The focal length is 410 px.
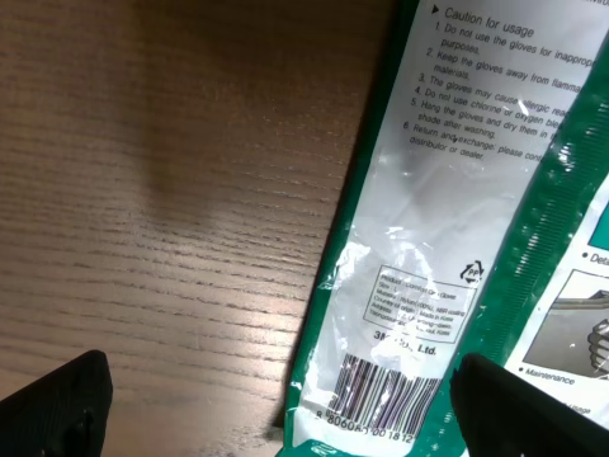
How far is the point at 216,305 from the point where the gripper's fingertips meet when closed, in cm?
5.9

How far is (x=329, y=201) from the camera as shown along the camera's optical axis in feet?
0.451

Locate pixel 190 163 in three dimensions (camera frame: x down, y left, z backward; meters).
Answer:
(-0.021, 0.037, -0.130)

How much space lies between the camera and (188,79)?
0.122 m

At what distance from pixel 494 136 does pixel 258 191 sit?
7.3cm

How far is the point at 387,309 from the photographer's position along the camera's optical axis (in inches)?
5.64

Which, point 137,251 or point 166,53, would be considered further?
point 137,251

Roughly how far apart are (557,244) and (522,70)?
2.19 inches

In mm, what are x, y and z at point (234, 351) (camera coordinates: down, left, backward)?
(47, 27, -155)

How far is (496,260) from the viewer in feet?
0.450

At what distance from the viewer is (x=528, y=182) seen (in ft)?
0.423

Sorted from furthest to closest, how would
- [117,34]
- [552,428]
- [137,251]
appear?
[137,251]
[117,34]
[552,428]

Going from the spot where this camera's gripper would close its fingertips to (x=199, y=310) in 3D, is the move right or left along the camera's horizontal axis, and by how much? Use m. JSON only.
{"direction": "left", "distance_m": 0.032}

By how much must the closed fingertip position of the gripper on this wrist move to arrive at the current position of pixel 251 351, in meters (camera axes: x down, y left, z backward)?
(0.013, 0.013, -0.061)

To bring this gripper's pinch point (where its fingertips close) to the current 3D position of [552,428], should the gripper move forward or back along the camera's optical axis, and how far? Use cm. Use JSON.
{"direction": "back", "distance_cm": 3.2}

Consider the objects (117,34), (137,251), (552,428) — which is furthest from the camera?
(137,251)

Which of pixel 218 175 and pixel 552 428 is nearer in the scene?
pixel 552 428

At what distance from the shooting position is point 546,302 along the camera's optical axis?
0.142 meters

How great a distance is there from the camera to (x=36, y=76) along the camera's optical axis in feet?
0.387

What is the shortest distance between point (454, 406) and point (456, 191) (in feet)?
0.207

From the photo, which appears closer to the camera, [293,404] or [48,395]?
[48,395]

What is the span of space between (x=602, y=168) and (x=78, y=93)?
159mm

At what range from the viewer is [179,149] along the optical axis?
0.422 feet

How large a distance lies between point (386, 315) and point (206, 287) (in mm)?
64

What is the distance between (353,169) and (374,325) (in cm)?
5.5

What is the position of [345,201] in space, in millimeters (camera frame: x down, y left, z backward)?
(-9, -13, -135)

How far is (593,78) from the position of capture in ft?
0.390
